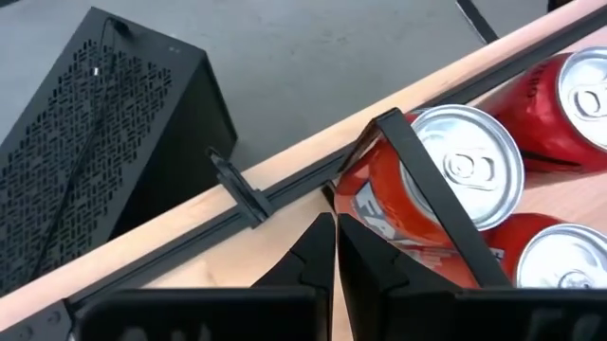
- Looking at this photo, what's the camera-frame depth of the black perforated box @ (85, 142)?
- It's roughly 20.9 inches from the lens.
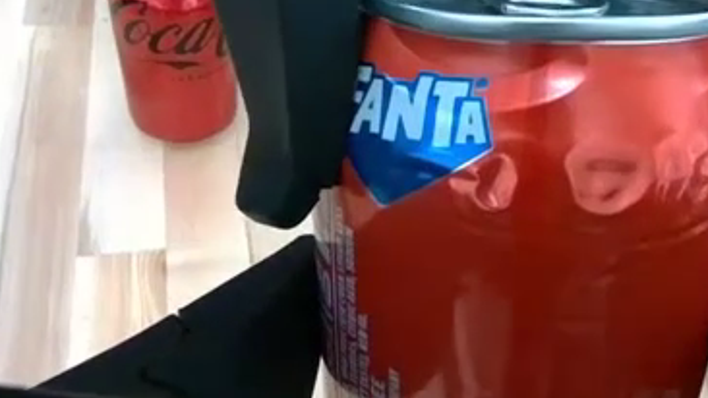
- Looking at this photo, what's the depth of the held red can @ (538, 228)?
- It's roughly 2.8 inches from the lens.
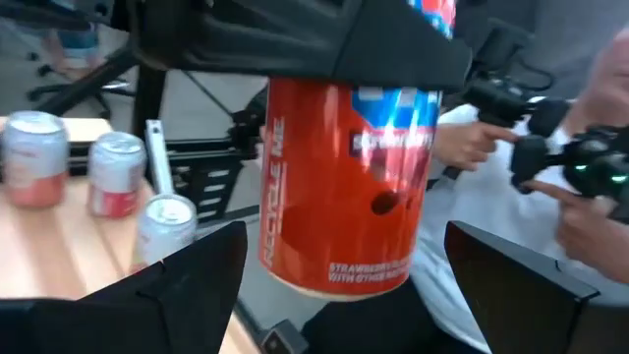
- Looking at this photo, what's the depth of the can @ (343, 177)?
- It's roughly 4.0 inches from the lens.
